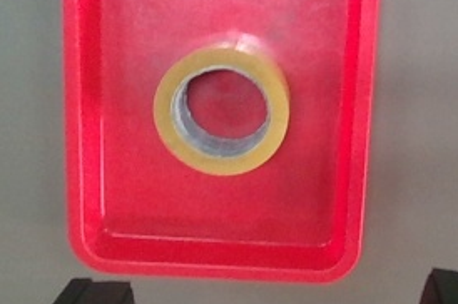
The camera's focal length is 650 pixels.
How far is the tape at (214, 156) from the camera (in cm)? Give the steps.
True span ≈ 11.2 cm
Edges: (154, 109), (288, 109)
Apparent span = 288 − 154 = 134 px
Depth = focal length × true span ÷ apparent span = 650 × 11.2 ÷ 134 = 54.3 cm
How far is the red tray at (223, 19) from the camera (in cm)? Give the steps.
True span ≈ 26.3 cm
Edges: (65, 83), (369, 96)
Apparent span = √((369 − 65)² + (96 − 83)²) = 304 px
Depth = focal length × true span ÷ apparent span = 650 × 26.3 ÷ 304 = 56.2 cm
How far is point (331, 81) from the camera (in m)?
0.587
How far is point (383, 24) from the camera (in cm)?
57.7
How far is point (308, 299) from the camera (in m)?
0.630
